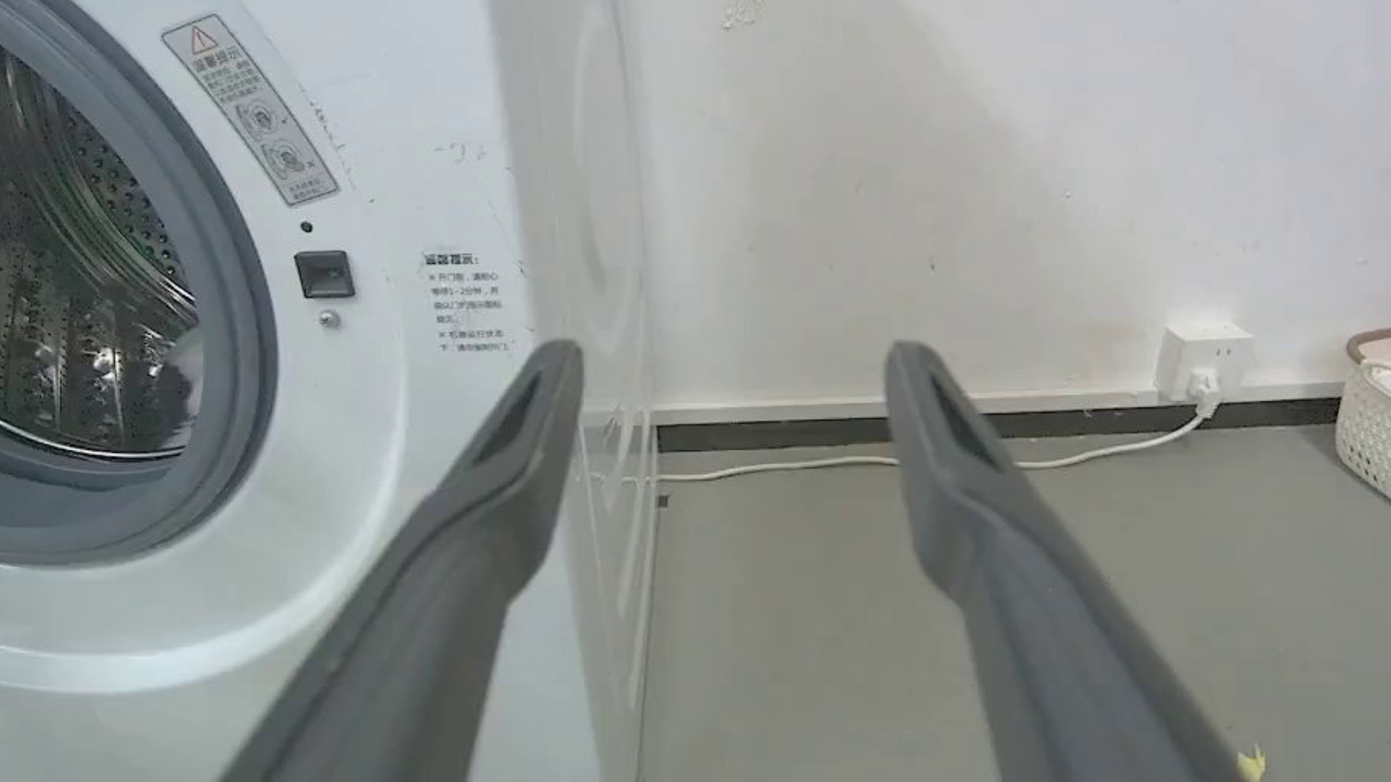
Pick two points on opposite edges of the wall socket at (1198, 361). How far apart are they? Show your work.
Real span: about 10.8 cm
Edge pixels: (1159, 361), (1251, 361)
Span in pixels = 1251 - 1159 = 92 px
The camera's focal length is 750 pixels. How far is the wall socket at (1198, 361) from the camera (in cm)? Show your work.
Distance from the camera = focal length * real span / span in pixels = 750 * 10.8 / 92 = 88.0 cm
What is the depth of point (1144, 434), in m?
0.960
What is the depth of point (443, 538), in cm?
7.8
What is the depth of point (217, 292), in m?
0.332
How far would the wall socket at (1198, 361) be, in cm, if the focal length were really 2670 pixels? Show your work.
Distance from the camera = focal length * real span / span in pixels = 2670 * 10.8 / 92 = 313.4 cm
